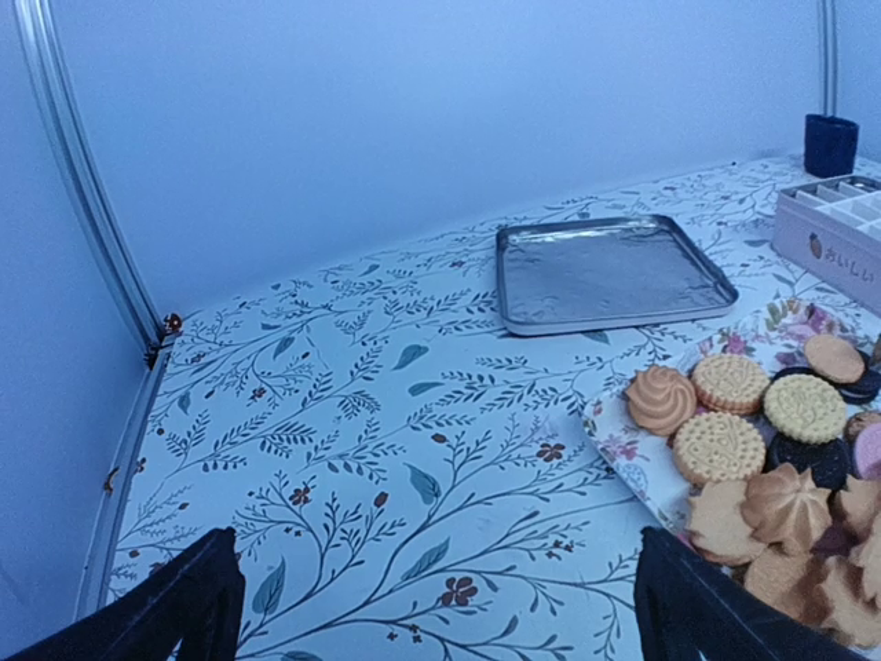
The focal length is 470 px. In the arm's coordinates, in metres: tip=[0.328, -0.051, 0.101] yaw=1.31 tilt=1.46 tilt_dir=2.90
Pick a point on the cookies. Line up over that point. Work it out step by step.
Cookies: at (752, 441)
Spot straight below the gripper: below the picture
Error right in the picture ≈ 0.141 m
Error up in the picture ≈ 0.079 m
Picture right, in the arm's axes = (cos(yaw), sin(yaw)) = (cos(1.31), sin(1.31)) = (0.258, 0.966)
Picture up, in the arm's axes = (-sin(yaw), cos(yaw)) = (-0.966, 0.258)
Move = error right × picture right + error up × picture up = 0.141 × (0.258, 0.966) + 0.079 × (-0.966, 0.258) = (-0.040, 0.157) m
Goal = tip + move = (0.328, -0.051) + (-0.040, 0.157) = (0.288, 0.106) m
Distance to move = √((-0.040)² + 0.157²) = 0.162 m
Lined up to begin with (within 0.02 m)? 0.162 ≥ 0.02, so no
